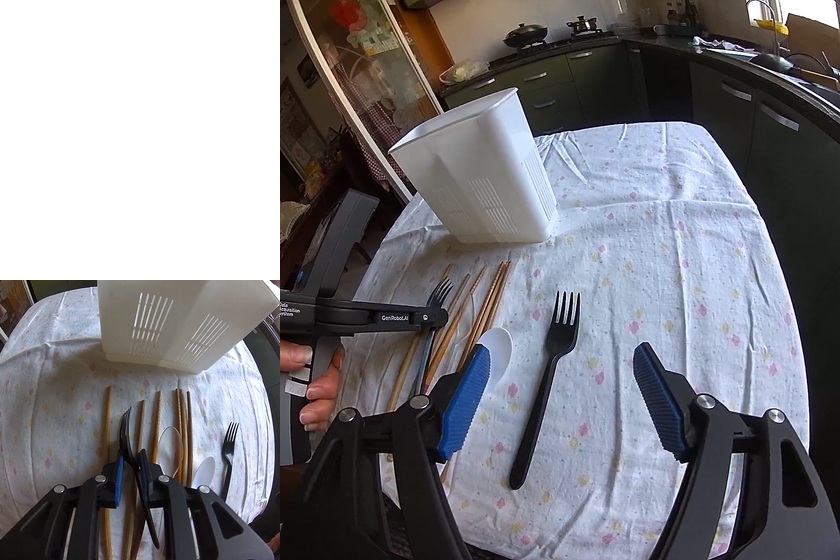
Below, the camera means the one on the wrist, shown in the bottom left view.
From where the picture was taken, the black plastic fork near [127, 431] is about 13 centimetres away.
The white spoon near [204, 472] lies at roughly 14 centimetres from the camera.
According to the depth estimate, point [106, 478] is 8 centimetres from the camera.
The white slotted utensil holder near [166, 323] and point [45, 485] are 20 centimetres apart.
